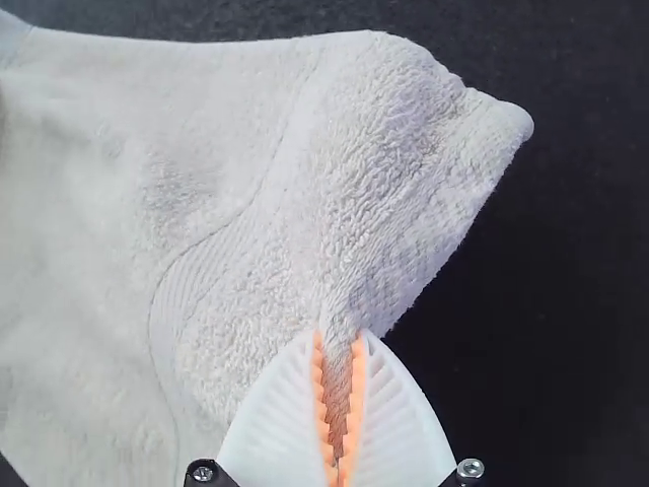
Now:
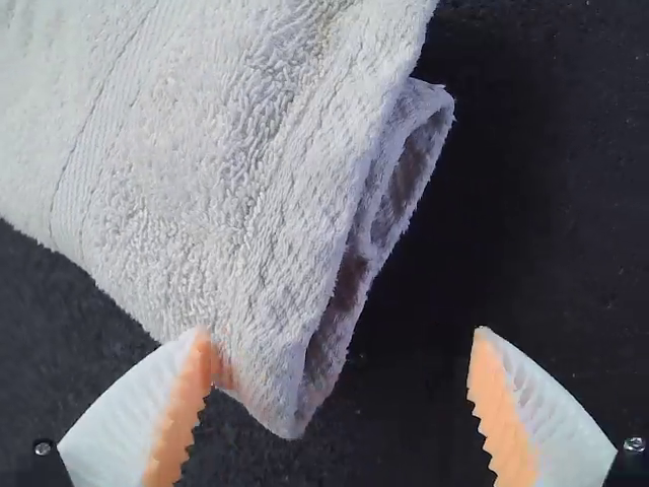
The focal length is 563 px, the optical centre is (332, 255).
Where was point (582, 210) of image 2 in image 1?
out of view
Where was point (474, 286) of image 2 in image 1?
out of view
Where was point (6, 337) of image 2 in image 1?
out of view
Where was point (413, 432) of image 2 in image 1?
out of view
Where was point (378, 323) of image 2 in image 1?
out of view
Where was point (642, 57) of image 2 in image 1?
out of view
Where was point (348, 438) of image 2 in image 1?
out of view
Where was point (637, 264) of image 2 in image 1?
out of view
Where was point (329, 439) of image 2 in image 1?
out of view
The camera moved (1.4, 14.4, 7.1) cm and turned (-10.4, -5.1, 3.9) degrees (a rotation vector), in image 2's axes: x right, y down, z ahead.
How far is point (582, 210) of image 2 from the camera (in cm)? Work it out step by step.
Match in image 1: out of view, so can't triangulate
Depth ≈ 11.2 cm
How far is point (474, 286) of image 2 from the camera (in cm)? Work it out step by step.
Match in image 1: out of view, so can't triangulate
Depth ≈ 12.1 cm
